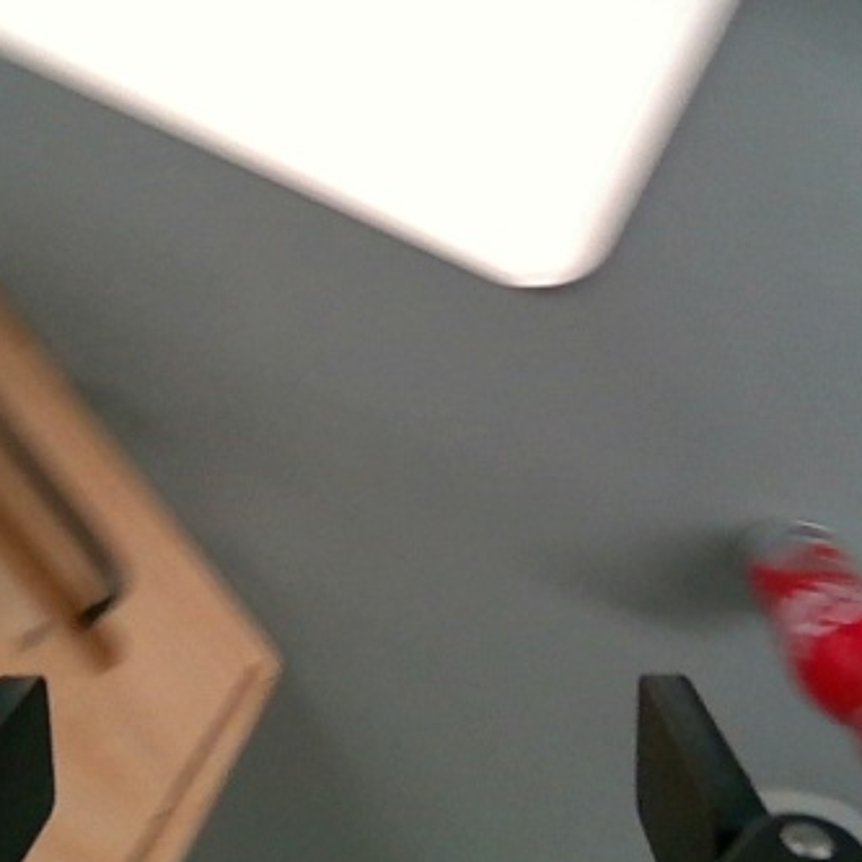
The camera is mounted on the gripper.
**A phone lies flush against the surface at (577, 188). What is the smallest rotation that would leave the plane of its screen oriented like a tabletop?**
0 degrees

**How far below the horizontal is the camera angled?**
74 degrees

